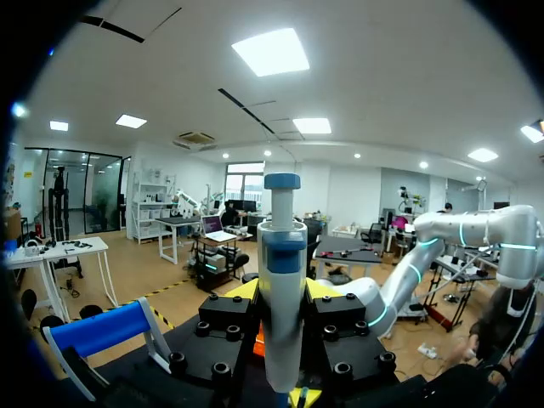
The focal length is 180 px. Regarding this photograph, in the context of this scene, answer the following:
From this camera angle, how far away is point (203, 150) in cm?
441.9

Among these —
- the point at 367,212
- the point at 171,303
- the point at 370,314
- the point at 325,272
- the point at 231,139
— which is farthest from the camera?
the point at 367,212

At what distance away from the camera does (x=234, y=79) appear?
1643mm

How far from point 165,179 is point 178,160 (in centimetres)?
75.9

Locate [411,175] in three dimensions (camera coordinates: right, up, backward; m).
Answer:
(3.902, 1.120, -4.288)

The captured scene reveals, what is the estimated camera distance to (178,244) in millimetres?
3740

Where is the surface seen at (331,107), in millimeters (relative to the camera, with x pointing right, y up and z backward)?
(722, 1501, -2185)

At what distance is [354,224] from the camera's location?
3869 millimetres

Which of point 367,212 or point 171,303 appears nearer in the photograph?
point 171,303

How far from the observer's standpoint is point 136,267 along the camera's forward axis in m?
2.195

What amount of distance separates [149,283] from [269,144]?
3633 mm

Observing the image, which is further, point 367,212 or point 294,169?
point 294,169

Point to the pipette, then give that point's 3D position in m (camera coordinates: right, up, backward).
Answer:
(280, 281), at (0.000, -0.035, -0.087)

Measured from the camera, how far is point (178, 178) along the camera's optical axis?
4595 mm

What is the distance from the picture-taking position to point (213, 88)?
1.804 metres

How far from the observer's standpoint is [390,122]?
220.1 centimetres

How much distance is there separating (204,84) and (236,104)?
62.8 cm

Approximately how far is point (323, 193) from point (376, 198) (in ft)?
5.150
